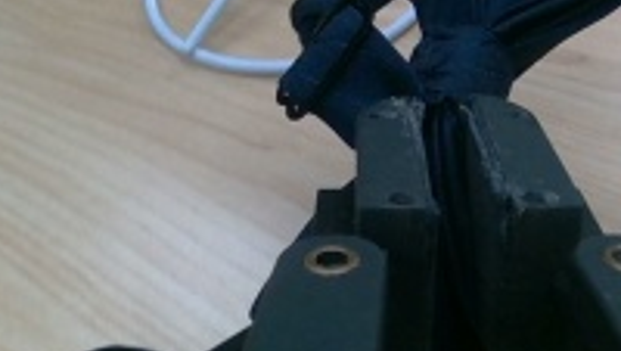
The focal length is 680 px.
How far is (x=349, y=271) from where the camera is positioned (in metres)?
0.070

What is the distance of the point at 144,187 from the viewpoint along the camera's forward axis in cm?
24.8

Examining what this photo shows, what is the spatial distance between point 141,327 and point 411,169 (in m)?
0.152

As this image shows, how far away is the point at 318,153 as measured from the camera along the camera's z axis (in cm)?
24.5

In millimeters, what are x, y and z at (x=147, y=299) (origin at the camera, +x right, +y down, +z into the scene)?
(-49, 38, 220)

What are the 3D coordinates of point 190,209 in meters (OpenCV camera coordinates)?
(-0.040, 0.011, 0.239)

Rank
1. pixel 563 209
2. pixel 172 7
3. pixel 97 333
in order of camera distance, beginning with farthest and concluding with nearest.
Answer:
pixel 172 7
pixel 97 333
pixel 563 209

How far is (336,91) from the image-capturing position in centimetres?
13.4

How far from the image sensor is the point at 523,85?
0.820 ft

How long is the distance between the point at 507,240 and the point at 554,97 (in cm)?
18.5

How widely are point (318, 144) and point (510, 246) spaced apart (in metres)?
0.174

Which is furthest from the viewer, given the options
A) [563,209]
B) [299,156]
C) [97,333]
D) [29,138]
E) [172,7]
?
[172,7]

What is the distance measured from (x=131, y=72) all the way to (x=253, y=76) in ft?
0.171

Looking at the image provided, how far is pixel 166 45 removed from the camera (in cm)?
29.4

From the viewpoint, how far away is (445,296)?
92mm

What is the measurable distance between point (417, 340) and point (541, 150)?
1.12 inches

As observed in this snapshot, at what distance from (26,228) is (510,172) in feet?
0.672

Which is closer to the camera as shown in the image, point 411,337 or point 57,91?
point 411,337

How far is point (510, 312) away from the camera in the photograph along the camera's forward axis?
7.9cm

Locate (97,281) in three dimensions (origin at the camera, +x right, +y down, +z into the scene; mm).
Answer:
(-67, 33, 227)

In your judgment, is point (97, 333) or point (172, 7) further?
point (172, 7)

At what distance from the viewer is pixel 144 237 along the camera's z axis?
0.771 ft
